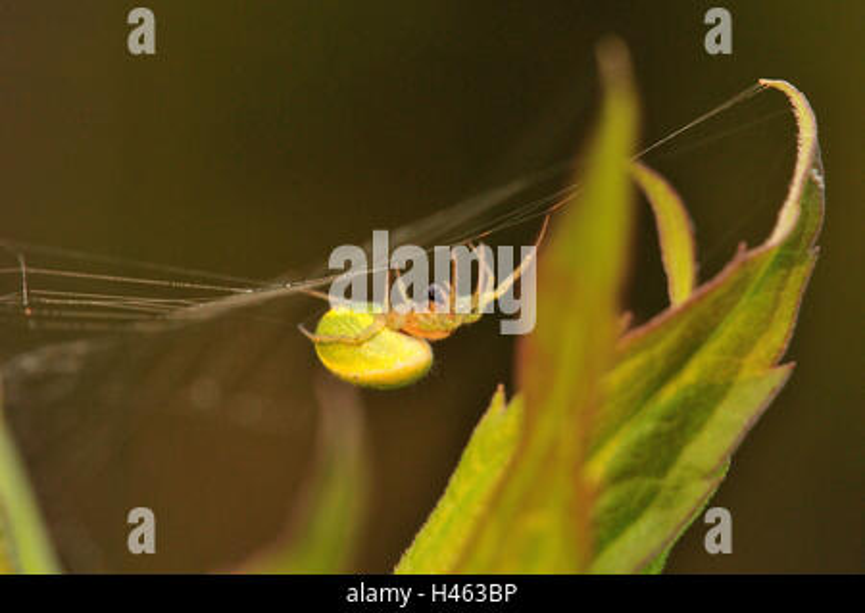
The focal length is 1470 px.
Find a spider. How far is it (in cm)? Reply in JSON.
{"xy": [400, 331], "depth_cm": 7.8}
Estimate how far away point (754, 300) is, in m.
0.066
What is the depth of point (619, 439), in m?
0.063
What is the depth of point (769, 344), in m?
0.066
